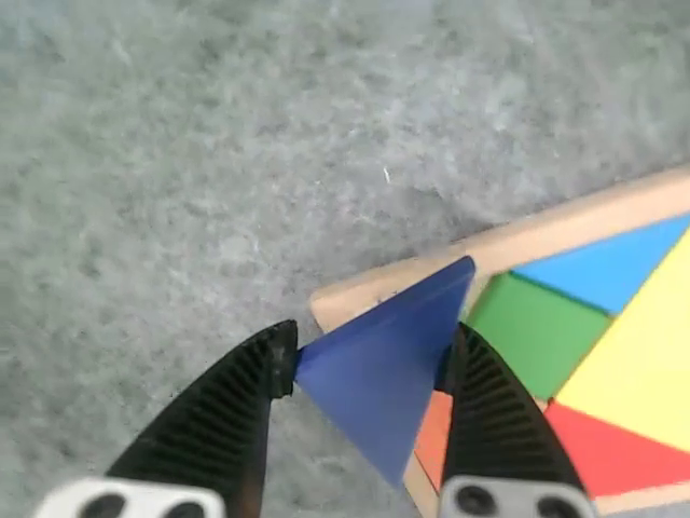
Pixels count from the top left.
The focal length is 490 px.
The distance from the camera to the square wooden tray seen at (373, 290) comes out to 6 inches.
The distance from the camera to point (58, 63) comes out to 6 inches.
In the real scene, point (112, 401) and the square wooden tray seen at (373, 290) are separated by 5 inches, point to point.
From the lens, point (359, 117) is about 6 inches away.
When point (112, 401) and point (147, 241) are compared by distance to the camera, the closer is point (147, 241).
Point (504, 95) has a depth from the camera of 6 inches.
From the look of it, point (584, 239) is 5 inches from the camera.
